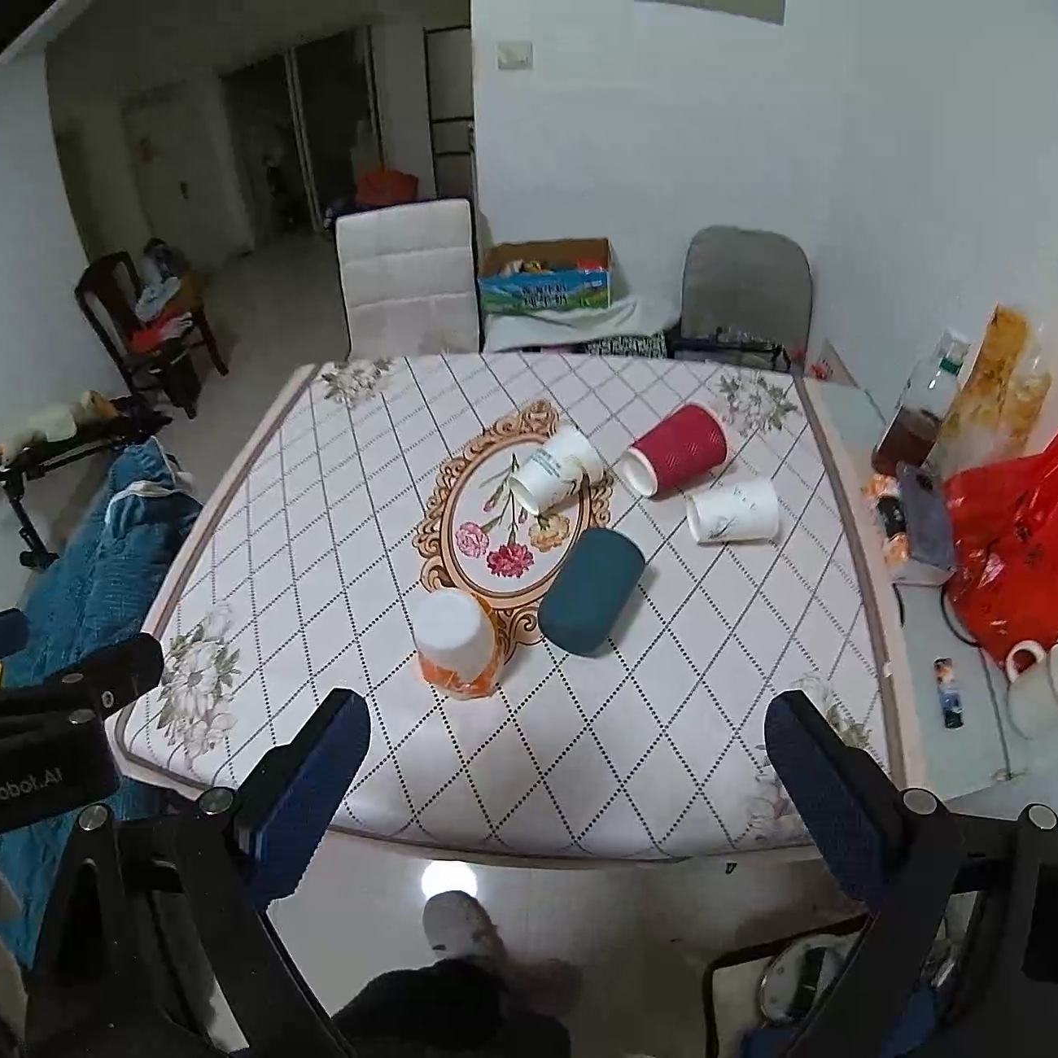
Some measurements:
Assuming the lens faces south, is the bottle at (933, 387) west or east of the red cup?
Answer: West
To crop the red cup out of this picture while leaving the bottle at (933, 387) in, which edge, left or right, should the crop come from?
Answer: Left
